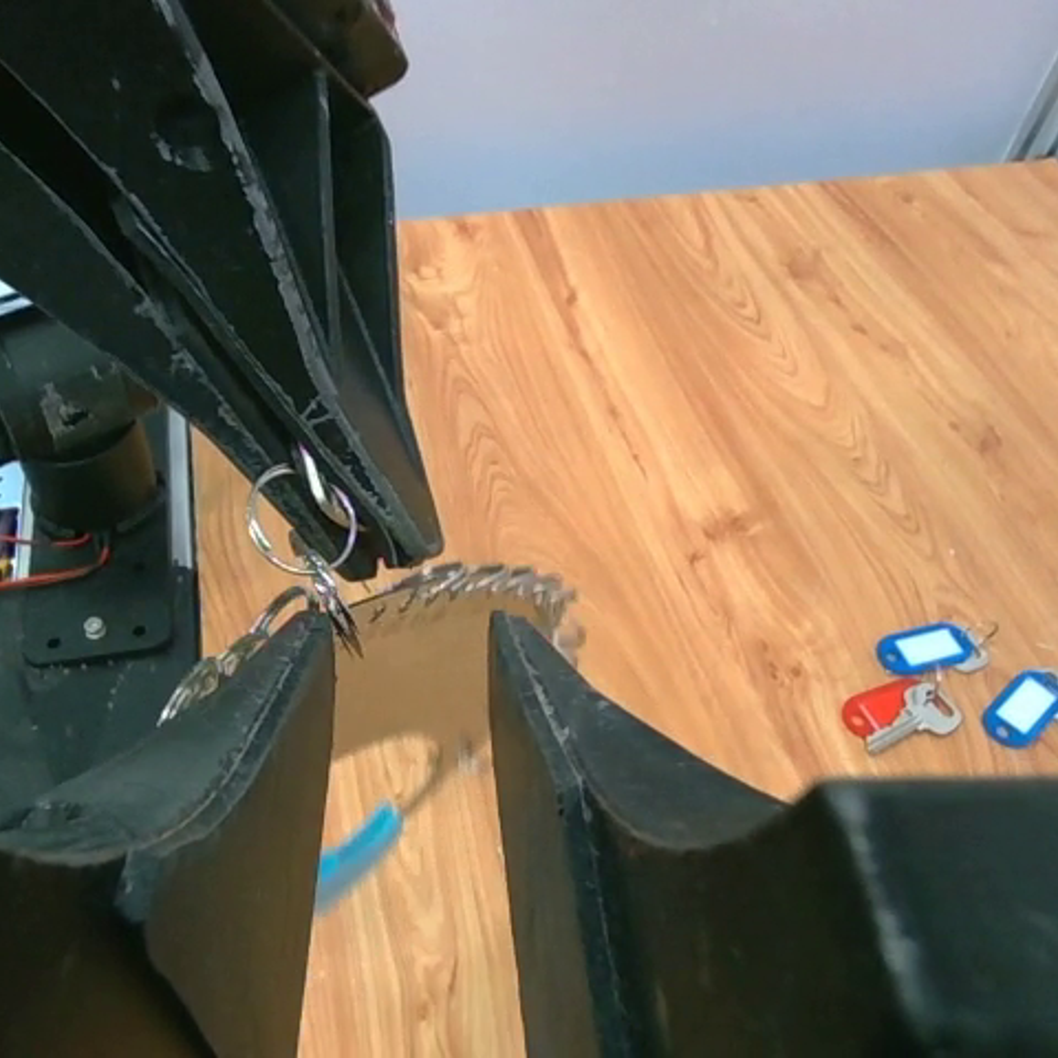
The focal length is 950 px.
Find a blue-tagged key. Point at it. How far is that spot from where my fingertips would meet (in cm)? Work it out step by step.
Where the fingertips would meet: pixel (380, 638), depth ≈ 14.9 cm
Blue-tagged key: pixel (931, 649), depth ≈ 45.7 cm
Ahead = object depth - fingertip depth = 45.7 - 14.9 = 30.8 cm
Right of the fingertips ≈ 25.6 cm
Down from the fingertips ≈ 4.3 cm
Straight-line distance = √(ahead² + right² + down²) = √(30.8² + 25.6² + 4.3²) = 40.3 cm
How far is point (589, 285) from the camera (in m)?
0.650
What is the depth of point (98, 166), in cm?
11.7
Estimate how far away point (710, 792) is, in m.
0.078
